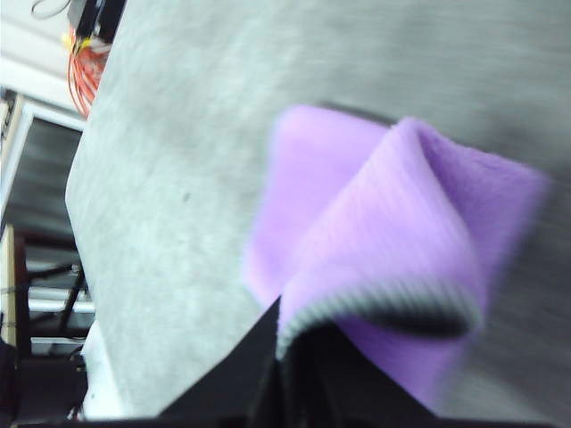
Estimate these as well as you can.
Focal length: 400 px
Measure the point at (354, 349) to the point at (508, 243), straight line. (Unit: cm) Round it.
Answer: approx. 8 cm
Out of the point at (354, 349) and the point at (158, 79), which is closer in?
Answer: the point at (354, 349)
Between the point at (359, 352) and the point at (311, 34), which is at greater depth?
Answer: the point at (311, 34)
